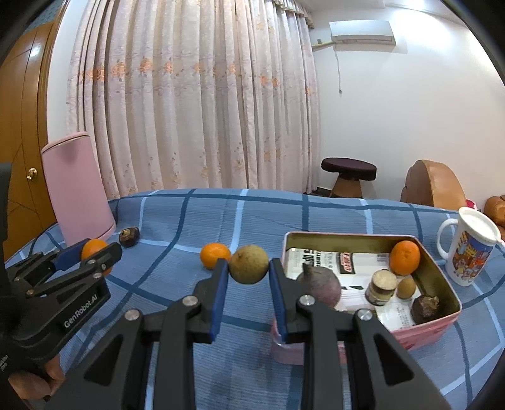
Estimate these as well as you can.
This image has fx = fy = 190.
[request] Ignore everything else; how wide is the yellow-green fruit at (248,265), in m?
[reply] 0.026 m
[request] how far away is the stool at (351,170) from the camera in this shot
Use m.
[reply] 1.663 m
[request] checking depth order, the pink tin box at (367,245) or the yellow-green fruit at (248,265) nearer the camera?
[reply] the yellow-green fruit
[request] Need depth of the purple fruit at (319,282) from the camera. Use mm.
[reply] 160 mm
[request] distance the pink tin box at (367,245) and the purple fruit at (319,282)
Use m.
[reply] 0.127 m
